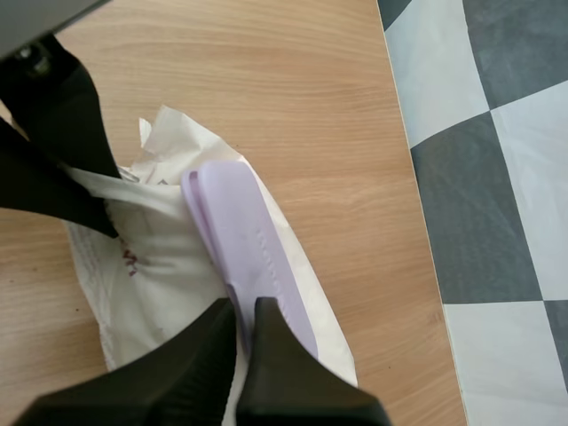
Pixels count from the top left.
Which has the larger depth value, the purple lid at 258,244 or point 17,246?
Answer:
It's point 17,246.
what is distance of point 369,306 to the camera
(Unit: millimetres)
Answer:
It's roughly 285 millimetres from the lens.
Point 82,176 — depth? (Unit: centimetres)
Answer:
Around 13 centimetres.
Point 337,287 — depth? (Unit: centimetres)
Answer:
27 centimetres or so.
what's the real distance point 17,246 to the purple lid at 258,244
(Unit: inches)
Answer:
approx 6 inches
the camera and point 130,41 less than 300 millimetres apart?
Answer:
yes
